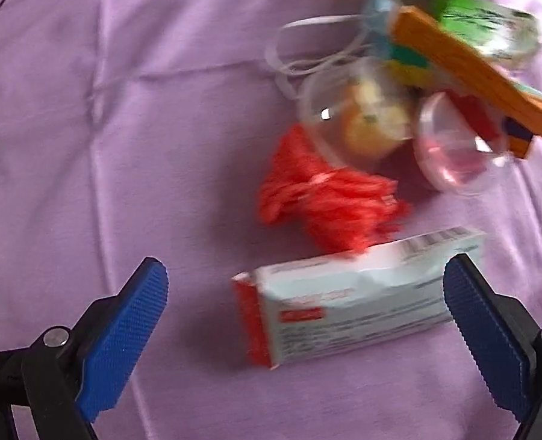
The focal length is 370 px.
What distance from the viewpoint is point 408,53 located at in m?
0.177

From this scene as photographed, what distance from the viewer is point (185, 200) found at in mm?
181

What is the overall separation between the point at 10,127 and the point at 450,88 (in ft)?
0.841

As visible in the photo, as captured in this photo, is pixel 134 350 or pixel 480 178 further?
pixel 480 178

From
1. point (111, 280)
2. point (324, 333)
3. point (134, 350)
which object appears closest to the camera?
point (134, 350)

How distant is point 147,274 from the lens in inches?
4.20

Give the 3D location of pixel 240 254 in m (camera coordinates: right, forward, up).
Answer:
(-0.015, 0.177, -0.017)

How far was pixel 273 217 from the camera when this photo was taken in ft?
0.529

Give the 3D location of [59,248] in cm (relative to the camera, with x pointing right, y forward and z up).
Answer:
(-11.1, 17.3, -1.9)

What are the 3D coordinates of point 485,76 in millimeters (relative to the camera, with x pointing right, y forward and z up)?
(103, 146, 66)

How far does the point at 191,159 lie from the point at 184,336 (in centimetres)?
8.8

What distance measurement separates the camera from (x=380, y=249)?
0.158 m

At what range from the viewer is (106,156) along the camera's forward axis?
183 millimetres

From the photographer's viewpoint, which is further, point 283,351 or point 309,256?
point 309,256

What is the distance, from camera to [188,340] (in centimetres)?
16.8

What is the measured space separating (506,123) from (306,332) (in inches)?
6.43

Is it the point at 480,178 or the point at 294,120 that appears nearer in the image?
the point at 480,178

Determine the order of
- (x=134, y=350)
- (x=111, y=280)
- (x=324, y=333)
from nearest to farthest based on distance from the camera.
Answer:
1. (x=134, y=350)
2. (x=324, y=333)
3. (x=111, y=280)

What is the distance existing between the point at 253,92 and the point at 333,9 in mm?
82

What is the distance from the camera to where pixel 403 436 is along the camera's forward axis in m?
0.159

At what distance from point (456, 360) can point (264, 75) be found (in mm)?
188

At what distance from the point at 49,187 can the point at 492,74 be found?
0.774 ft

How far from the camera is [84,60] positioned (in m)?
0.193
